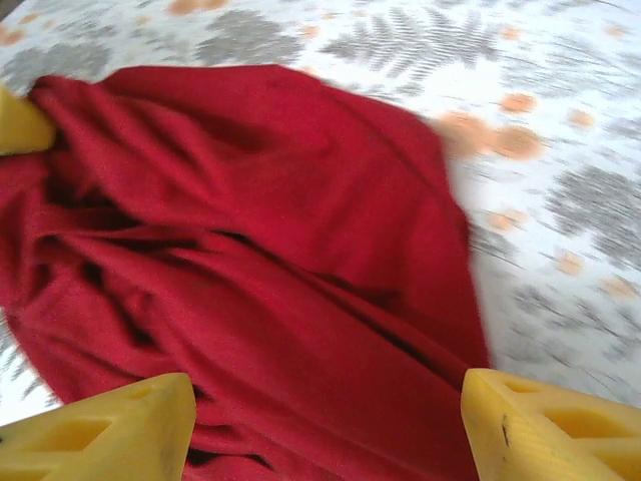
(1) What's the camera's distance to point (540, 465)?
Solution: 6.3 centimetres
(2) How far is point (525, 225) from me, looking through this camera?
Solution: 25.3 centimetres
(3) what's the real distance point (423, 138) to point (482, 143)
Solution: 5.7 centimetres
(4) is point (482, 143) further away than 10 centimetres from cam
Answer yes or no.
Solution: Yes
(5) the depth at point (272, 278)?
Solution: 19.0 centimetres
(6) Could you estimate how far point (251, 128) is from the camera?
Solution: 28.1 centimetres
